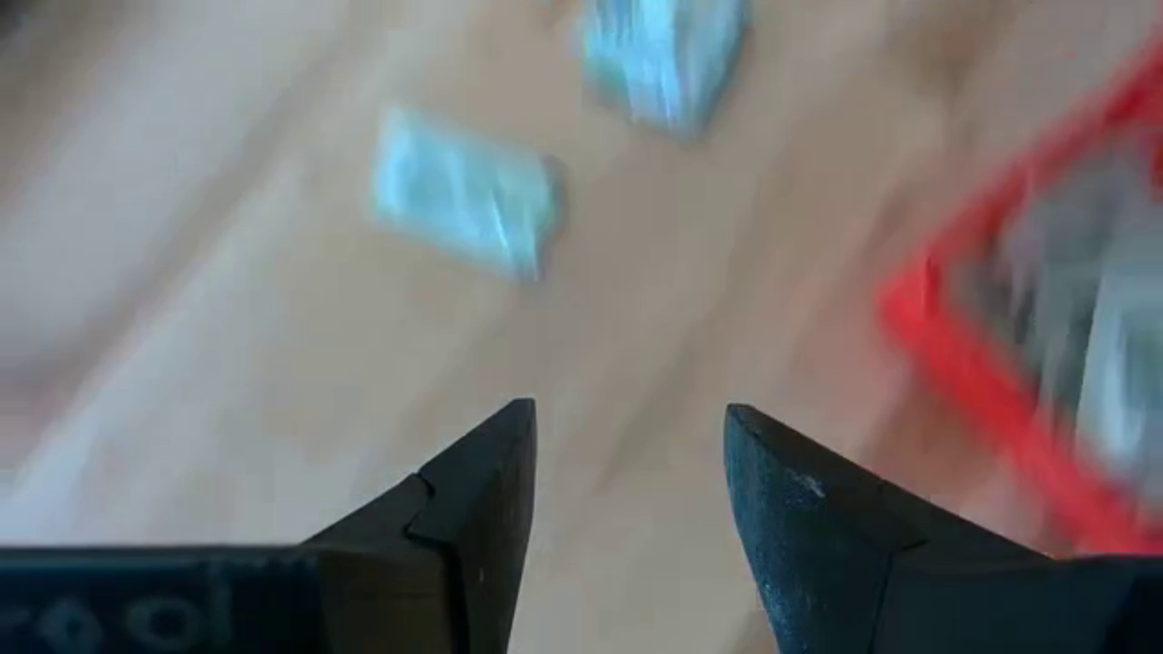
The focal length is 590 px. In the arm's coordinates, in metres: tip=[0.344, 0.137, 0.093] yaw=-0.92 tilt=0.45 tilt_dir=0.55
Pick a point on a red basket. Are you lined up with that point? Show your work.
Red basket: at (967, 369)
Where the gripper would land: (603, 415)
Gap right in the picture ≈ 0.109 m
Gap up in the picture ≈ 0.013 m
Picture right, in the arm's axes = (cos(yaw), sin(yaw)) = (cos(-0.92), sin(-0.92)) = (0.606, -0.796)
Picture up, in the arm's axes = (-sin(yaw), cos(yaw)) = (0.796, 0.606)
Move = gap right * picture right + gap up * picture up = 0.109 * (0.606, -0.796) + 0.013 * (0.796, 0.606) = (0.076, -0.079) m
Target = tip + move = (0.344, 0.137) + (0.076, -0.079) = (0.420, 0.058) m
Distance to move = sqrt(0.076^2 + (-0.079)^2) = 0.110 m
Lined up (within 0.02 m)? 0.110 >= 0.02, so no
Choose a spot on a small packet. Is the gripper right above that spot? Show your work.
Small packet: at (466, 189)
Where the gripper would land: (603, 415)
Gap right in the picture ≈ -0.047 m
Gap up in the picture ≈ 0.076 m
Picture right, in the arm's axes = (cos(yaw), sin(yaw)) = (cos(-0.92), sin(-0.92)) = (0.606, -0.796)
Picture up, in the arm's axes = (-sin(yaw), cos(yaw)) = (0.796, 0.606)
Move = gap right * picture right + gap up * picture up = -0.047 * (0.606, -0.796) + 0.076 * (0.796, 0.606) = (0.032, 0.083) m
Target = tip + move = (0.344, 0.137) + (0.032, 0.083) = (0.376, 0.220) m
Distance to move = sqrt(0.032^2 + 0.083^2) = 0.089 m
Lined up (within 0.02 m)? 0.089 >= 0.02, so no
